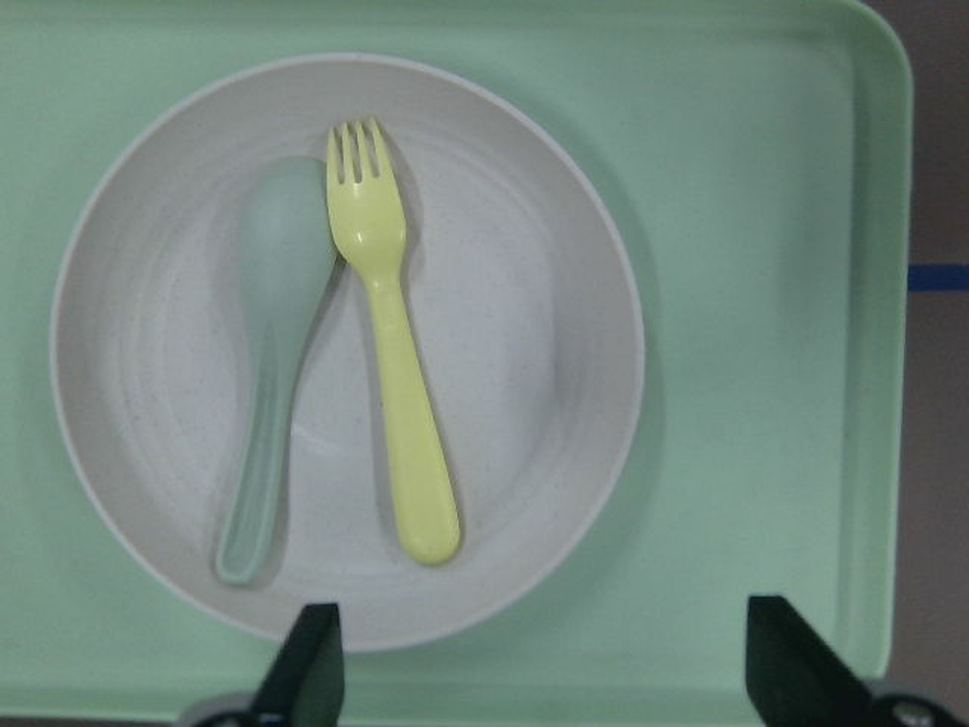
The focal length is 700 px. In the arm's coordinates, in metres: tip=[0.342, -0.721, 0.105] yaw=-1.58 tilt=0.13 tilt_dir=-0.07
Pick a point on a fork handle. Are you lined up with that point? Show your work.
Fork handle: pixel (426, 511)
Where the gripper would land: (520, 527)
Error right in the picture ≈ -0.034 m
Error up in the picture ≈ 0.009 m
Picture right, in the arm's axes = (cos(yaw), sin(yaw)) = (cos(-1.58), sin(-1.58)) = (-0.009, -1.000)
Picture up, in the arm's axes = (-sin(yaw), cos(yaw)) = (1.000, -0.009)
Move = error right × picture right + error up × picture up = -0.034 × (-0.009, -1.000) + 0.009 × (1.000, -0.009) = (0.009, 0.034) m
Goal = tip + move = (0.342, -0.721) + (0.009, 0.034) = (0.351, -0.687) m
Distance to move = √(0.009² + 0.034²) = 0.035 m
Lined up (within 0.02 m)? 0.035 ≥ 0.02, so no
